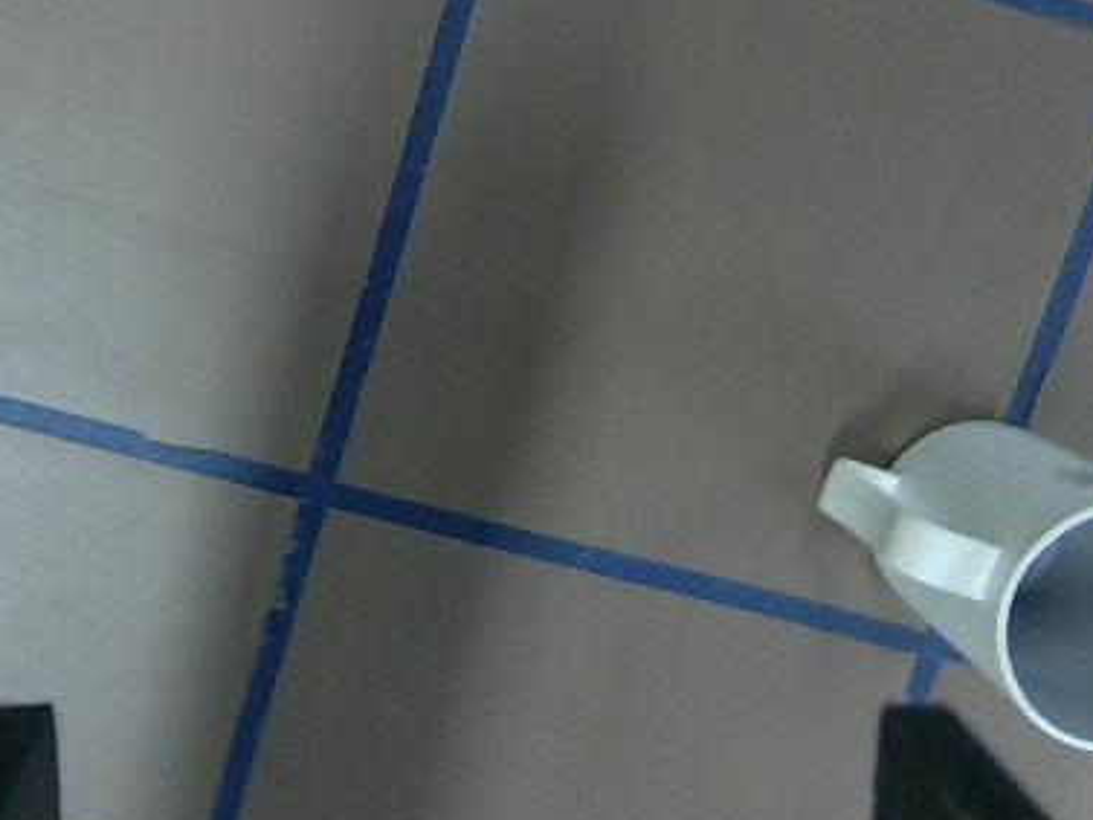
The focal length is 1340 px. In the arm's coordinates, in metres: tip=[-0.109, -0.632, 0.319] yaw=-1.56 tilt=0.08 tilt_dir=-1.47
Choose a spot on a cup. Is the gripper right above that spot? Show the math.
Cup: pixel (1088, 592)
Spot straight below the gripper: (326, 327)
Error right in the image: about 0.265 m
Error up in the image: about -0.099 m
Image right, in the arm's axes = (cos(yaw), sin(yaw)) = (cos(-1.56), sin(-1.56)) = (0.011, -1.000)
Image up, in the arm's axes = (-sin(yaw), cos(yaw)) = (1.000, 0.011)
Move = error right * image right + error up * image up = 0.265 * (0.011, -1.000) + (-0.099) * (1.000, 0.011) = (-0.096, -0.266) m
Target = tip + move = (-0.109, -0.632) + (-0.096, -0.266) = (-0.205, -0.898) m
Distance to move = sqrt((-0.096)^2 + (-0.266)^2) = 0.283 m
Lined up (within 0.02 m)? 0.283 >= 0.02, so no
